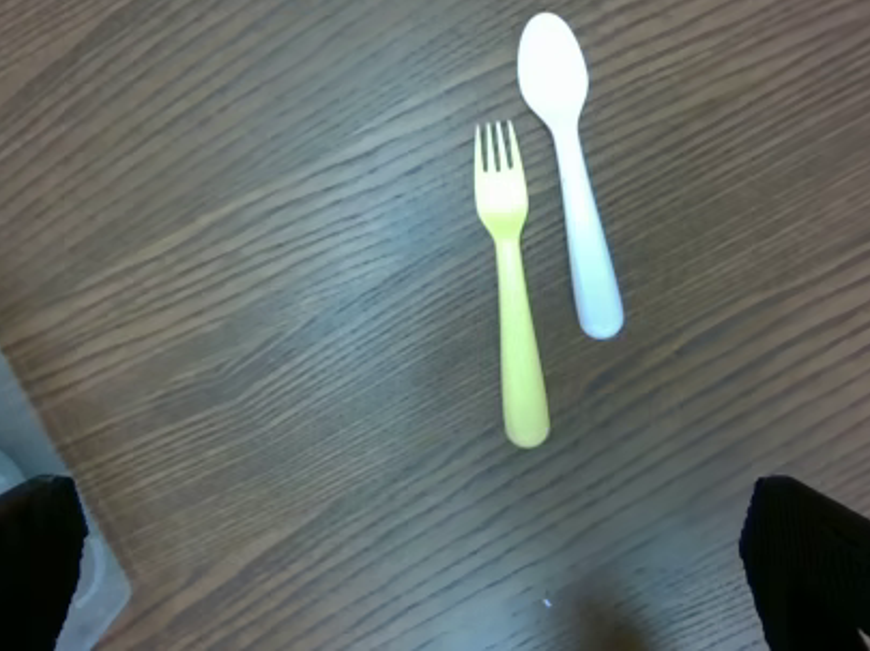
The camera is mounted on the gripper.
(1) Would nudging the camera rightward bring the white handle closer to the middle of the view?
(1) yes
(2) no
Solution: (1)
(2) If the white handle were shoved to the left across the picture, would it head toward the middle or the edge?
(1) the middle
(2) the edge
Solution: (1)
